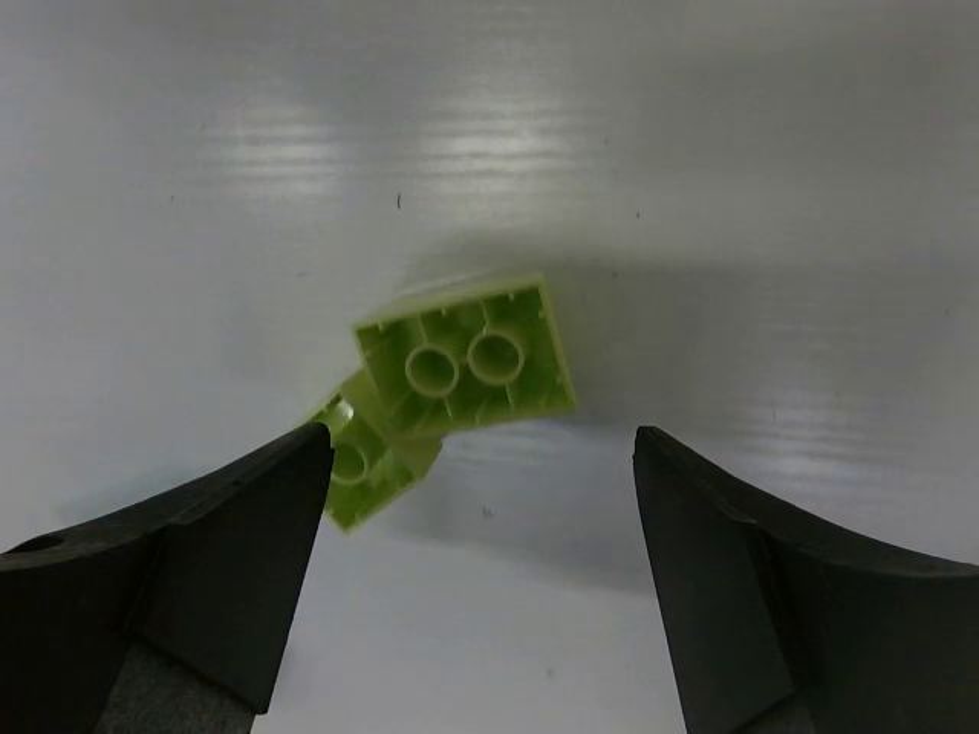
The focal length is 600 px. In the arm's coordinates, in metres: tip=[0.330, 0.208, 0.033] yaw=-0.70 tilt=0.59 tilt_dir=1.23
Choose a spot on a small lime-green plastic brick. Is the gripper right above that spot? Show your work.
Small lime-green plastic brick: at (464, 358)
Spot straight below the gripper: (496, 412)
Offset right in the image ≈ -0.003 m
Offset up in the image ≈ 0.021 m
Image right, in the arm's axes = (cos(yaw), sin(yaw)) = (cos(-0.70), sin(-0.70)) = (0.765, -0.644)
Image up, in the arm's axes = (-sin(yaw), cos(yaw)) = (0.644, 0.765)
Move = offset right · image right + offset up · image up = -0.003 · (0.765, -0.644) + 0.021 · (0.644, 0.765) = (0.011, 0.018) m
New position = tip + move = (0.330, 0.208) + (0.011, 0.018) = (0.341, 0.226) m
Length of the move = √(0.011² + 0.018²) = 0.021 m
Lined up (within 0.02 m)? 0.021 ≥ 0.02, so no
